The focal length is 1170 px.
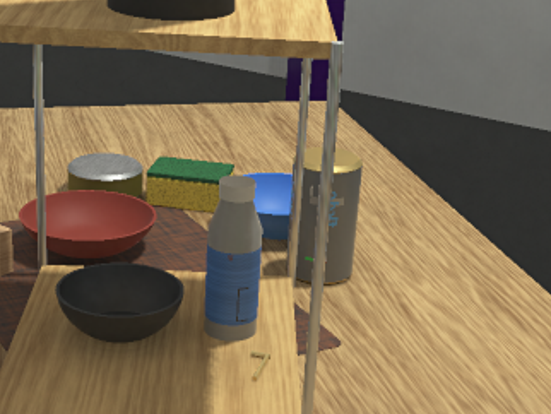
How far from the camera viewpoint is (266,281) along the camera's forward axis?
3.646ft

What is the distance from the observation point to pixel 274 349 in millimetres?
983

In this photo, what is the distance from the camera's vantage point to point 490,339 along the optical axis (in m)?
1.05

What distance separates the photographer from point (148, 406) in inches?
34.85

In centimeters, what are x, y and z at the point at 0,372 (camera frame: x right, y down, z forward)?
(-21.8, 13.1, 92.0)

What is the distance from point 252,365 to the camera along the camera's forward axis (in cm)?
95.6

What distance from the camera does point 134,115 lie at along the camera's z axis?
5.327ft

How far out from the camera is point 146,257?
117.4 centimetres

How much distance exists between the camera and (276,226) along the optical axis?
1199 mm

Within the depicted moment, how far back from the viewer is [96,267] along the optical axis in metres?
1.03
